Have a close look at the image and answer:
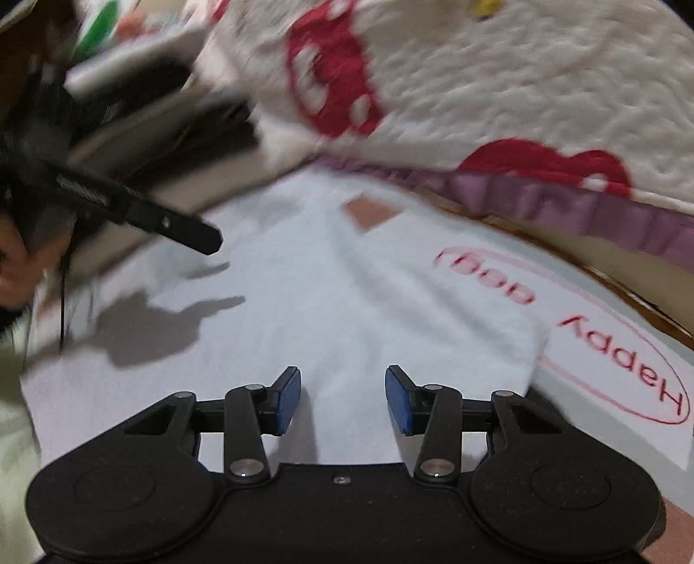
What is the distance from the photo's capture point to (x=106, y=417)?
6.86 inches

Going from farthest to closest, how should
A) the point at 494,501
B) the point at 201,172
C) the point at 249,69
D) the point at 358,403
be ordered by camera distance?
the point at 249,69 → the point at 201,172 → the point at 358,403 → the point at 494,501

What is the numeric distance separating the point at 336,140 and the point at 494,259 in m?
0.300

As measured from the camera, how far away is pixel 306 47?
371mm

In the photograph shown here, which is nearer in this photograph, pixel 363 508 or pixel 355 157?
pixel 363 508

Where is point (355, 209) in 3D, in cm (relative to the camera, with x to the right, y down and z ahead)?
(1.5, -9.8, 34.6)

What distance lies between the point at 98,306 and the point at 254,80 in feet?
1.679

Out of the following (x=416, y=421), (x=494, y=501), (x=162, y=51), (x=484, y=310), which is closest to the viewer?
(x=494, y=501)

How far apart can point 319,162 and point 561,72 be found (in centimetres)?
36.6

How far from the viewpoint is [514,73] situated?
0.205 metres

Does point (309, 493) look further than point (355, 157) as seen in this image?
No

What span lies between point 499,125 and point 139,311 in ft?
1.272

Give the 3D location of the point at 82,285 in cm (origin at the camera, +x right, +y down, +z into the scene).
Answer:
(-33.9, -1.8, 32.1)

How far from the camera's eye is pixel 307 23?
1.119 feet

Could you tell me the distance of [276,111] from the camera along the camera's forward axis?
0.517 m

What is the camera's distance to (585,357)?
0.587ft

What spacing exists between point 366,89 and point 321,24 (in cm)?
13.4

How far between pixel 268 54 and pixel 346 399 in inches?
22.90

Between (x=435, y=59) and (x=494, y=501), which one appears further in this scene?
(x=435, y=59)

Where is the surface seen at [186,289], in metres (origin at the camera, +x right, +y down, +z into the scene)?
(-0.143, -0.008, 0.273)

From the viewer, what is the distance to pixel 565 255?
0.258 m

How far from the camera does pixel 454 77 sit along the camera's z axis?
0.834ft

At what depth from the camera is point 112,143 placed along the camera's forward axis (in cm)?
27.2
